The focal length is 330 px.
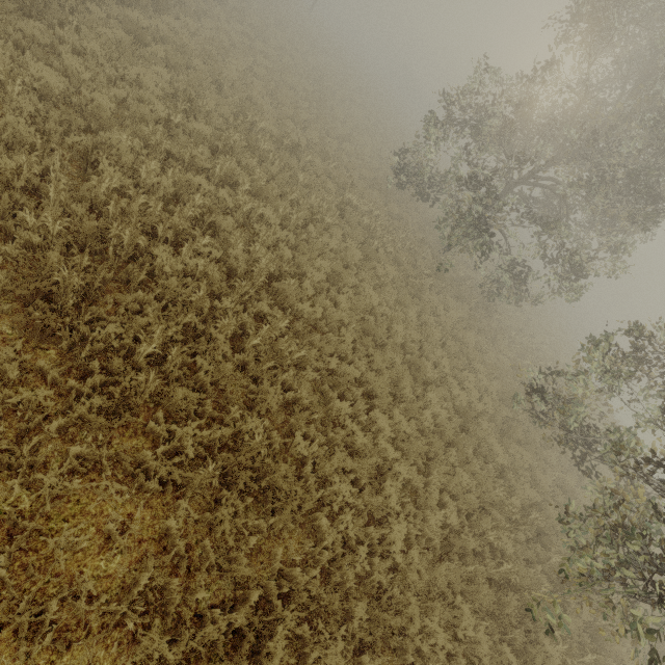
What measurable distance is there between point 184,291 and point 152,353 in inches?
57.0

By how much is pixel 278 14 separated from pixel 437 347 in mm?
29296

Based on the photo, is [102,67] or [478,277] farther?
[478,277]

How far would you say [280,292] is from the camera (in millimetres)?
7855

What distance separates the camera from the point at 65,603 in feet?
11.5

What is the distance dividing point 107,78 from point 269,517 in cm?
1109

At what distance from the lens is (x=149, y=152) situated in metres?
7.76

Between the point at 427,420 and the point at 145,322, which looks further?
the point at 427,420

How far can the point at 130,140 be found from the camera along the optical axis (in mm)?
7145

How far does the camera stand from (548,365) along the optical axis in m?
19.8

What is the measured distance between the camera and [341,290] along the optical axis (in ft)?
33.1

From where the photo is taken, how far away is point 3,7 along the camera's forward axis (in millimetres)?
7223

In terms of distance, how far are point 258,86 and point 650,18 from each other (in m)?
14.4

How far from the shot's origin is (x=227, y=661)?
3824mm

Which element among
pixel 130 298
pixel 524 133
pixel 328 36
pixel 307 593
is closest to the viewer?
pixel 307 593

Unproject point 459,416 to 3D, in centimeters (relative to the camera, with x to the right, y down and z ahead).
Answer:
(397, 261, 1038)

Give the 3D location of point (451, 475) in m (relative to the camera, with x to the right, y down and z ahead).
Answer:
(3.09, 3.71, 8.62)

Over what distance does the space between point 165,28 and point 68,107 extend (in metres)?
6.96

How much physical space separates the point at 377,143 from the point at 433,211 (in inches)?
241

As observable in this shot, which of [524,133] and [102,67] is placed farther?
[524,133]

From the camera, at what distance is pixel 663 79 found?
10734 millimetres

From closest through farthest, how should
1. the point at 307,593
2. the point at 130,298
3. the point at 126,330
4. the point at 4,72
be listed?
the point at 307,593 < the point at 126,330 < the point at 130,298 < the point at 4,72

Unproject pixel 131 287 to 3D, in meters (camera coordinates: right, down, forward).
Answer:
(-3.52, -0.79, 5.83)
